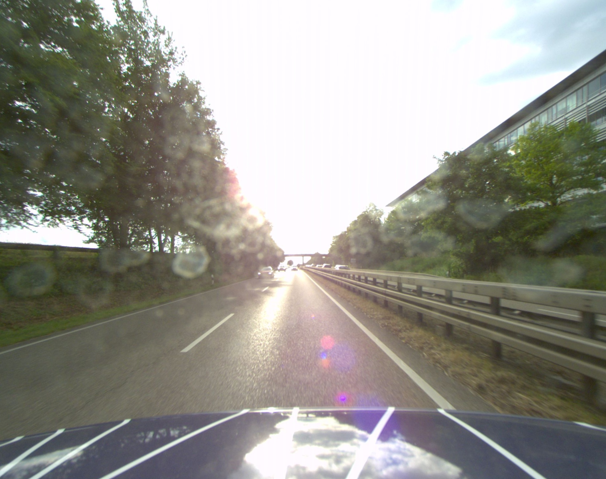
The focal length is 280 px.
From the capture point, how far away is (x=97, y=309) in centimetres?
1267

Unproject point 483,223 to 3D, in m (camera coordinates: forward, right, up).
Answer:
(23.27, 14.48, 1.16)

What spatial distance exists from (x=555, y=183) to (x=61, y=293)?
136ft

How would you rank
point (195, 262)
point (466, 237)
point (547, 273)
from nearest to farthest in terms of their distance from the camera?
point (547, 273) < point (466, 237) < point (195, 262)

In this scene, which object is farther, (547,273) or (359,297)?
(547,273)

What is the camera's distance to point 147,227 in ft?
70.1

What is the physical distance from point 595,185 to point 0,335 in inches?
1414

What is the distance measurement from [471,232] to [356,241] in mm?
40723

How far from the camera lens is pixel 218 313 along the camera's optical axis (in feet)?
32.2

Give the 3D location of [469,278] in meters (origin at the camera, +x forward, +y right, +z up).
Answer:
(25.29, 14.85, -3.60)

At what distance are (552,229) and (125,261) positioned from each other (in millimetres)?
37055

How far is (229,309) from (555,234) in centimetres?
3057

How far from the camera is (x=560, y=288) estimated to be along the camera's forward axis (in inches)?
653

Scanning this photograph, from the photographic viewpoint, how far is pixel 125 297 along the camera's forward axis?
15.9 meters

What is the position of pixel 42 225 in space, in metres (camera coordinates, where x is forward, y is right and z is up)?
(13.33, -12.52, 0.64)

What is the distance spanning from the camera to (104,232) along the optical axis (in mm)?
17129

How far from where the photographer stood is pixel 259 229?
50.3m

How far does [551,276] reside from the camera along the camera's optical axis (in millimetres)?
17748

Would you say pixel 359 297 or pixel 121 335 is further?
pixel 359 297

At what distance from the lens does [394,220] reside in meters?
60.5

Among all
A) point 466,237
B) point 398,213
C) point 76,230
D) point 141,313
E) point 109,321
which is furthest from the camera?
point 398,213

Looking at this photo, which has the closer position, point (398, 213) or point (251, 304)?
point (251, 304)

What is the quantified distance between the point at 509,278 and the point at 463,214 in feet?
19.7
